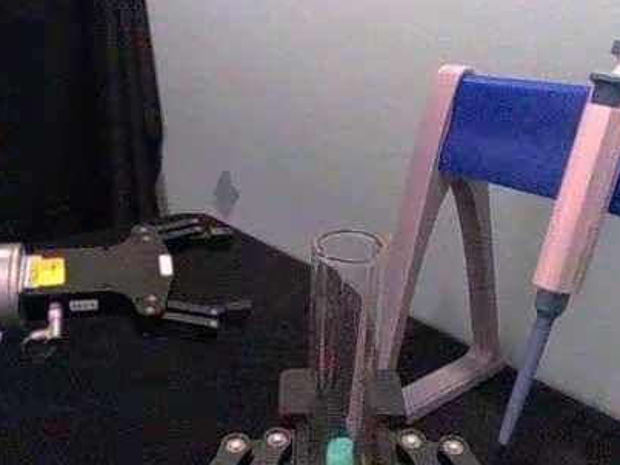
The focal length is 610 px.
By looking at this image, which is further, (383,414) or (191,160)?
(191,160)

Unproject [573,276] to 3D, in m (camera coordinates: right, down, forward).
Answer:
(0.141, 0.023, 0.325)

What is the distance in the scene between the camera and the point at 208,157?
93.5 centimetres

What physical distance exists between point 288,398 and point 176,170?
36.40 inches

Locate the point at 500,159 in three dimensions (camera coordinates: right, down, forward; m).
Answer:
(0.122, -0.047, 0.385)

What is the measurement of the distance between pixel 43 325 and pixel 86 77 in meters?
0.71

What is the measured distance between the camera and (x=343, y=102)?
0.67 m

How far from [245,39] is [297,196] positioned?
0.722ft

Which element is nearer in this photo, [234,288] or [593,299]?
[593,299]

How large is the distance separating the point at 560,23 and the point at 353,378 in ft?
1.34

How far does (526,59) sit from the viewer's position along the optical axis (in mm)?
484

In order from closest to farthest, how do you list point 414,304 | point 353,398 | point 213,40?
point 353,398 → point 414,304 → point 213,40

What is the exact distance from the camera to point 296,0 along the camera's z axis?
0.69m

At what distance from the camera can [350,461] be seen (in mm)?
146

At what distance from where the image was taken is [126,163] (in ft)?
3.38

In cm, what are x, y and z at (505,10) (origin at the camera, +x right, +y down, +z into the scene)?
(16.1, -18.3, 48.7)

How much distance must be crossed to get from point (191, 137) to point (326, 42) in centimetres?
37.1

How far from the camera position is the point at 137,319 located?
404 millimetres

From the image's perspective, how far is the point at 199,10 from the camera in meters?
0.86

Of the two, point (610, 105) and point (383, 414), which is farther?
point (610, 105)

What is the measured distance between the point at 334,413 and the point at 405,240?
299 millimetres

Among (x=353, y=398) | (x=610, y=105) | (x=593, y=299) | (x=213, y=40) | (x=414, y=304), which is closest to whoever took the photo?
(x=353, y=398)

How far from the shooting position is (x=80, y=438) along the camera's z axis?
0.47 m
